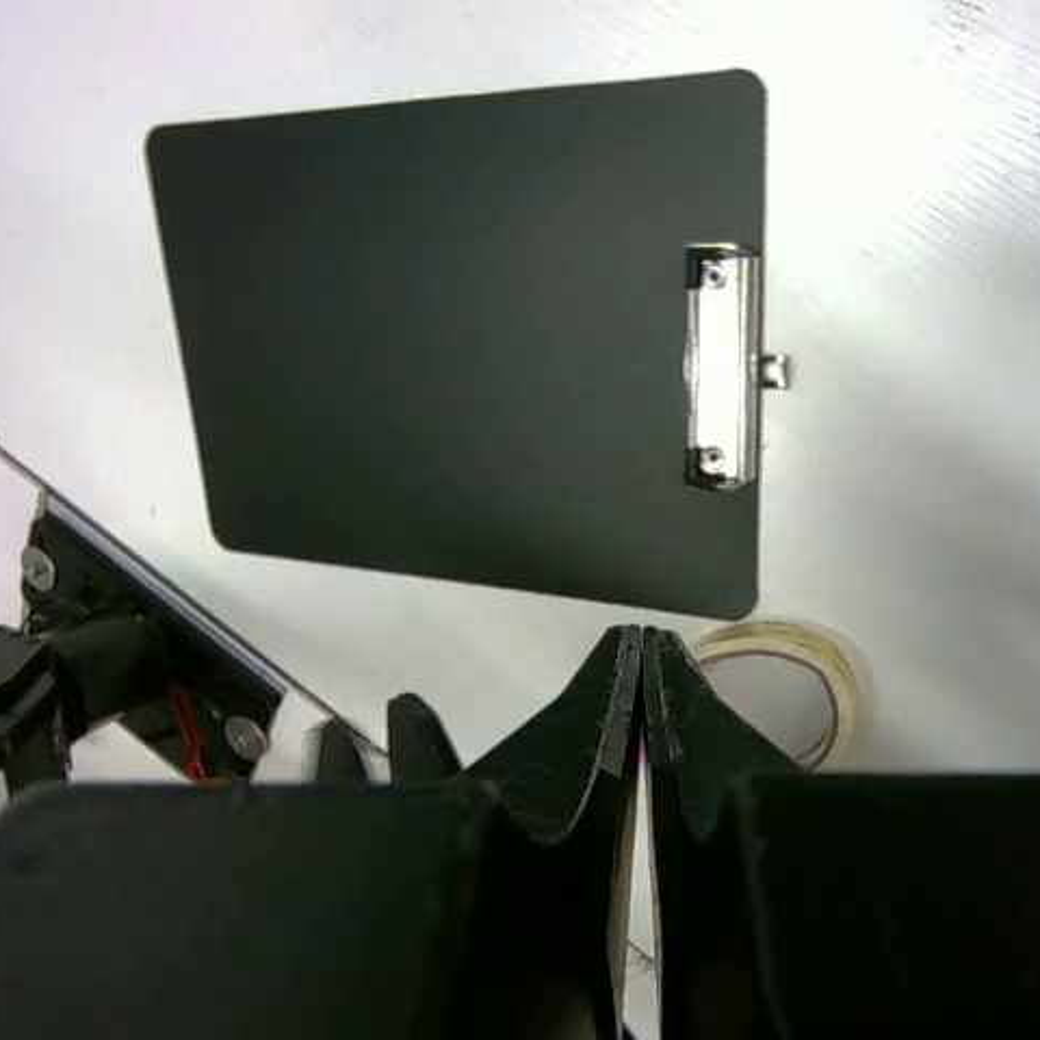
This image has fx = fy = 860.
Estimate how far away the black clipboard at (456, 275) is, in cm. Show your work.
Real size ≈ 21.6 cm
Edges: (456, 98), (456, 579)
Apparent size = 579 - 98 = 481 px
Distance = focal length · real size / apparent size = 860 · 21.6 / 481 = 38.6 cm
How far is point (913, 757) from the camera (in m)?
0.361
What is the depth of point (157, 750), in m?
0.552
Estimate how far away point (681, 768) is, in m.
0.081
